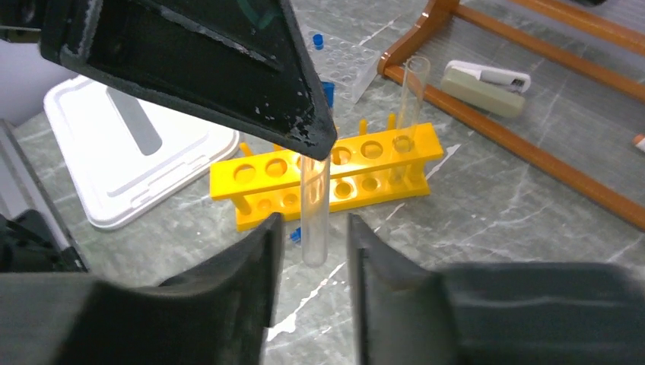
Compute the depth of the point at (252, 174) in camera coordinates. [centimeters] I'd say 33.0 cm.
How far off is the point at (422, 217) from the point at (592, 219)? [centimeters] About 18.9 cm, straight-line.
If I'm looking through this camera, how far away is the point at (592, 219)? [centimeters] Its depth is about 36.7 cm.
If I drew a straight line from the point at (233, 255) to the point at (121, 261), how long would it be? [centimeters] 37.4 cm or so.
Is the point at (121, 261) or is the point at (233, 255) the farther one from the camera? The point at (121, 261), by depth.
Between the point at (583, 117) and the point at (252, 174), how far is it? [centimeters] They're about 42.9 cm apart.
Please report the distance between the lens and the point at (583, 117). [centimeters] It's 42.8 cm away.
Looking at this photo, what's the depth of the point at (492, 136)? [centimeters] The depth is 40.6 cm.
